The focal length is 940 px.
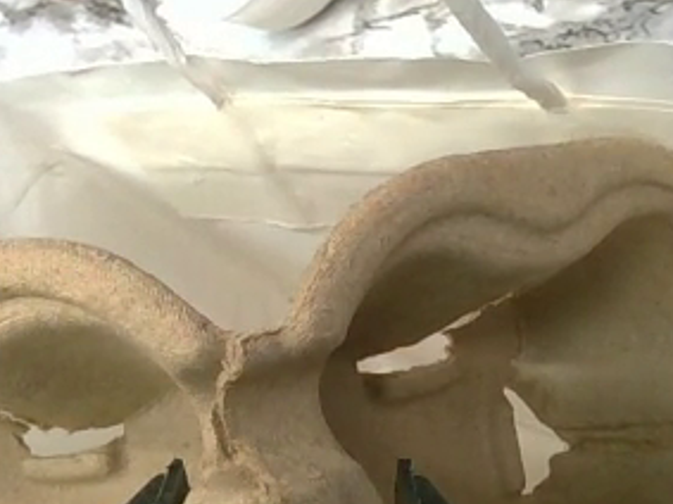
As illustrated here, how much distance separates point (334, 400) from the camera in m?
0.14

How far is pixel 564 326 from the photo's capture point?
17.5 centimetres

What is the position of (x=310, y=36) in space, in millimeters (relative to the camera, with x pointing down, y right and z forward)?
(-111, -14, 508)

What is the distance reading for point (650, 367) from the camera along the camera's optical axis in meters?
0.17

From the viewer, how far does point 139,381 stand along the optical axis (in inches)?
5.43

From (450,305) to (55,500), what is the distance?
0.08 metres

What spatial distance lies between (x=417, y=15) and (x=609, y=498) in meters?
0.34

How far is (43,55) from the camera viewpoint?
644 mm

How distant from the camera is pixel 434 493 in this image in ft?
0.42

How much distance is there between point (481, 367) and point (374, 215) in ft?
0.20

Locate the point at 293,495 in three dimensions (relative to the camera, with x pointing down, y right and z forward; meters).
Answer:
(0.029, -0.005, 0.110)

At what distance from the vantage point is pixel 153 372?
134 millimetres

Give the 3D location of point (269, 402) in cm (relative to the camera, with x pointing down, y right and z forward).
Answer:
(1.9, -0.8, 11.7)

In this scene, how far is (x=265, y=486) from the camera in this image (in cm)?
11.0

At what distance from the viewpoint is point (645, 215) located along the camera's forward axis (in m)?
0.16
